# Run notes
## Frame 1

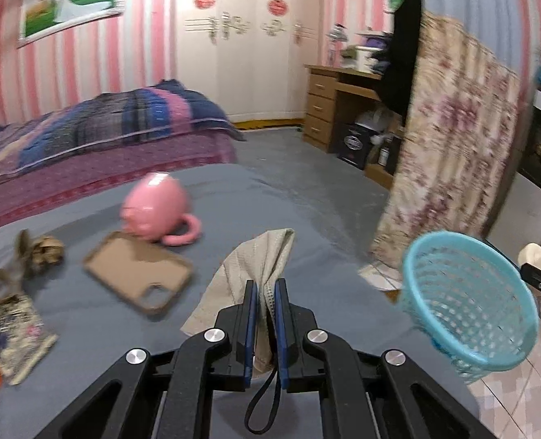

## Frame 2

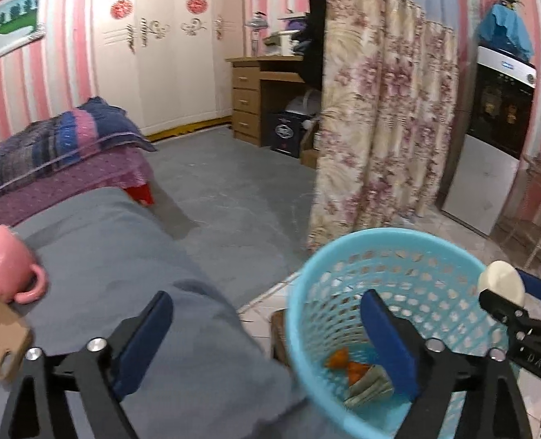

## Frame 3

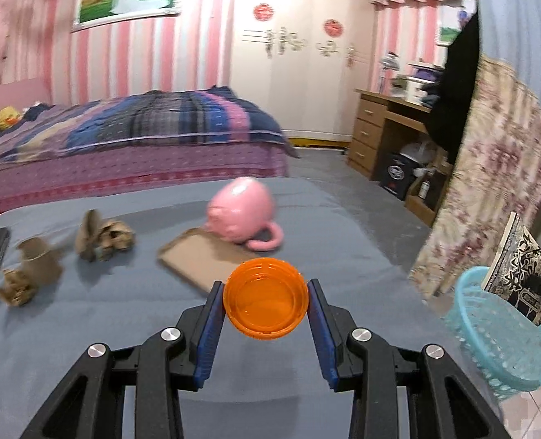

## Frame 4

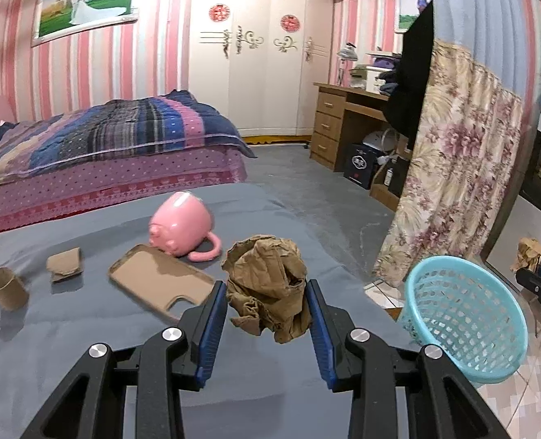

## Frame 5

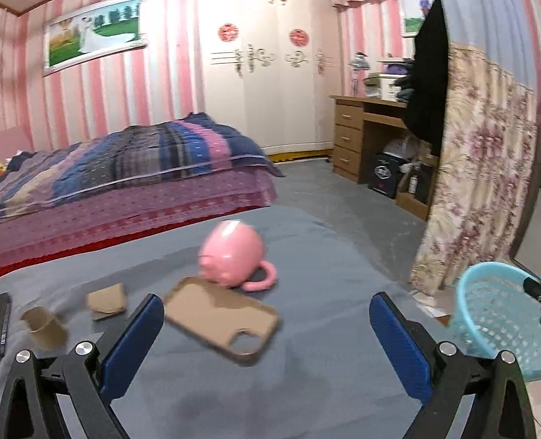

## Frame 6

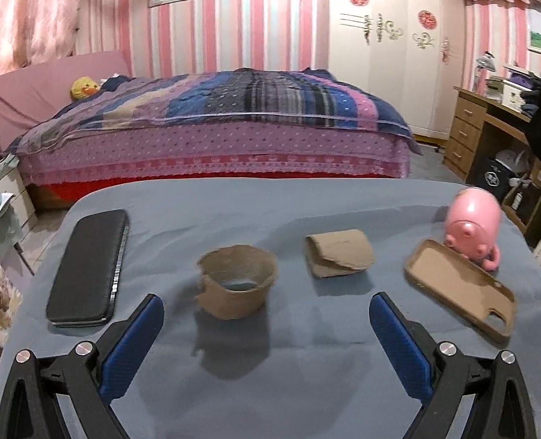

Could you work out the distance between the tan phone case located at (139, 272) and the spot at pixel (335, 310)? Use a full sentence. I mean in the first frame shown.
The 3D distance between the tan phone case located at (139, 272) and the spot at pixel (335, 310) comes to 21.8 cm.
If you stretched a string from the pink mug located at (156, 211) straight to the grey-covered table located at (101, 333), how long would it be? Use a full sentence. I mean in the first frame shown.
Measured in 3D, the distance from the pink mug located at (156, 211) to the grey-covered table located at (101, 333) is 15.6 cm.
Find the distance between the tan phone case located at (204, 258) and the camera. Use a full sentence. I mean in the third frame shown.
The camera is separated from the tan phone case located at (204, 258) by 30.1 cm.
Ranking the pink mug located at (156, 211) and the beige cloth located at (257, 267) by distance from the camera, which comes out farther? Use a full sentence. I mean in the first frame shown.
As for the pink mug located at (156, 211) and the beige cloth located at (257, 267), the farther away is the pink mug.
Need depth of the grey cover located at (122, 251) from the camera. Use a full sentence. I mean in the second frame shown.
The photo places the grey cover located at (122, 251) at a depth of 24.4 cm.
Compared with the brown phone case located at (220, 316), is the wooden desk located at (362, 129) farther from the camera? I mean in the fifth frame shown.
yes
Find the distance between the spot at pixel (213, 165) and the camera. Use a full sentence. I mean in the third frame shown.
Along the camera's viewing axis, the spot at pixel (213, 165) is 105.2 cm out.
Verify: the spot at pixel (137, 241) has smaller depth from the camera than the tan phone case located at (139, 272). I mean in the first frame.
no
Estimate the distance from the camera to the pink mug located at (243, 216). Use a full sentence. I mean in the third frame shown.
The photo places the pink mug located at (243, 216) at a depth of 30.8 cm.
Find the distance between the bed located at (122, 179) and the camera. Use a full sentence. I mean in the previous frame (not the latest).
The bed located at (122, 179) is at a depth of 90.3 cm.
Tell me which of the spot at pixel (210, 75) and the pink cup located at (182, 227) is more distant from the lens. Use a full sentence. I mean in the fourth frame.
Seen from the camera, of the spot at pixel (210, 75) and the pink cup located at (182, 227) the further one is the spot at pixel (210, 75).
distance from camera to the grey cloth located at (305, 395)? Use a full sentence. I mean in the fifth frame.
The photo places the grey cloth located at (305, 395) at a depth of 19.2 cm.
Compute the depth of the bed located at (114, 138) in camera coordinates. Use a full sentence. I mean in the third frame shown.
Seen from the camera, the bed located at (114, 138) lies at a depth of 87.3 cm.
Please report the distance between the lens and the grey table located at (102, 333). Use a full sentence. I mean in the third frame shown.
Along the camera's viewing axis, the grey table located at (102, 333) is 19.0 cm out.
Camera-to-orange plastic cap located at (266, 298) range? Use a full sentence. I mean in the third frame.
The orange plastic cap located at (266, 298) sits 11.8 cm from the camera.
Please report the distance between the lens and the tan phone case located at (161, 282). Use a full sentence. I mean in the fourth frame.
The camera's distance to the tan phone case located at (161, 282) comes out to 28.5 cm.
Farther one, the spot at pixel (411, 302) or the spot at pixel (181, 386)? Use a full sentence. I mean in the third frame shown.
Between the spot at pixel (411, 302) and the spot at pixel (181, 386), the one lying at greater depth is the spot at pixel (411, 302).
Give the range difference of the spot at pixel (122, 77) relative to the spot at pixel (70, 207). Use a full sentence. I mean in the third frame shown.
Along the optical axis, the spot at pixel (122, 77) is offset behind the spot at pixel (70, 207) by 179.4 cm.
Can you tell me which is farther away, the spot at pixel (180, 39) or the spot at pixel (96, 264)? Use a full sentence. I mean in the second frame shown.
Comparing the spot at pixel (180, 39) with the spot at pixel (96, 264), the object at greater depth is the spot at pixel (180, 39).
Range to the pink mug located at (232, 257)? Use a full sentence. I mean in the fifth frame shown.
By my estimate, the pink mug located at (232, 257) is 30.4 cm from the camera.
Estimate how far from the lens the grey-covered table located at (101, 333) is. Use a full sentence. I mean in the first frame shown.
Relative to the camera, the grey-covered table located at (101, 333) sits at a depth of 18.8 cm.
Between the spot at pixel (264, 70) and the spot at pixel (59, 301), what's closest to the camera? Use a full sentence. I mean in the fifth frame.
Checking the spot at pixel (264, 70) against the spot at pixel (59, 301), the one with less depth is the spot at pixel (59, 301).
